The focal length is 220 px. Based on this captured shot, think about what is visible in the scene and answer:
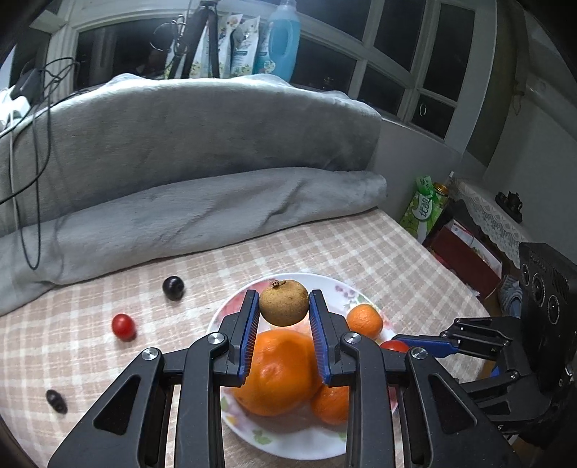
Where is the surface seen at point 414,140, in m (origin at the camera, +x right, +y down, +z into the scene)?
(0.356, -0.267, 0.483)

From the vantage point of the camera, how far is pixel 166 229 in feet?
0.749

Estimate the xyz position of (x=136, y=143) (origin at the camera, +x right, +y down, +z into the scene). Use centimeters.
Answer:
(-16.4, -10.6, 18.9)

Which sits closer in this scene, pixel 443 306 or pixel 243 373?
pixel 243 373

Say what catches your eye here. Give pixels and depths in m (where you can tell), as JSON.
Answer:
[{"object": "rolled grey blanket", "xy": [202, 212], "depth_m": 0.258}, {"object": "floral plate", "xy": [289, 443]}, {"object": "cherry tomato", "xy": [123, 327], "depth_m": 0.153}, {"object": "green packet", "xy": [422, 209], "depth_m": 0.643}, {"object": "brown longan", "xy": [284, 302], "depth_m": 0.109}, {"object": "dark grape", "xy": [173, 287], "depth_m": 0.203}]

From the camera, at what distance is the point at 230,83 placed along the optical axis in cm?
20.9

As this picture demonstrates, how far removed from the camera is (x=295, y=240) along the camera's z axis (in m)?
0.320

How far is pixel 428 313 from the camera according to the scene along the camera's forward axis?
24.9 cm

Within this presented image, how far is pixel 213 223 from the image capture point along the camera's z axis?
0.267 metres

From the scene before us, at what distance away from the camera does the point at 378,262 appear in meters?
0.318

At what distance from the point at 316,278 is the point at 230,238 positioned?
0.402 feet

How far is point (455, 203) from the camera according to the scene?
0.845m

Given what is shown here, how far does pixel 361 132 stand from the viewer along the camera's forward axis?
0.358 meters

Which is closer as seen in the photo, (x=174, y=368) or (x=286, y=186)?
(x=174, y=368)

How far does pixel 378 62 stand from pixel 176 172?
1597mm

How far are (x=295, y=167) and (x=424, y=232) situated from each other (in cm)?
57.6

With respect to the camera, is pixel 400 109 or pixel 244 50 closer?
pixel 244 50

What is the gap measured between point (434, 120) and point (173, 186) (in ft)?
6.586
